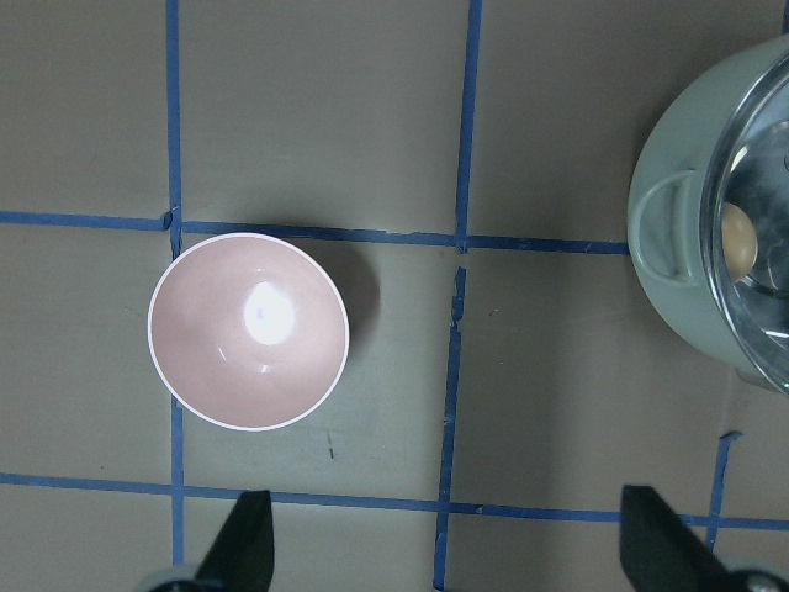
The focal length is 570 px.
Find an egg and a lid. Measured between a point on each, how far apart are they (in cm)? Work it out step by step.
Egg: pixel (741, 246), depth ≈ 39.0 cm
Lid: pixel (748, 165), depth ≈ 42.3 cm
Offset in the image plane ≈ 6.8 cm
Depth offset = 42.3 − 39.0 = 3.3 cm
Total distance = √(offset in the image plane² + depth offset²) = √(6.8² + 3.3²) = 7.6 cm
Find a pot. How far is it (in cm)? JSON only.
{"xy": [713, 160], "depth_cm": 33.2}
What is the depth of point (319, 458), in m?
0.51
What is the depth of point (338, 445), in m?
0.51
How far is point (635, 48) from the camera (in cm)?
44.6
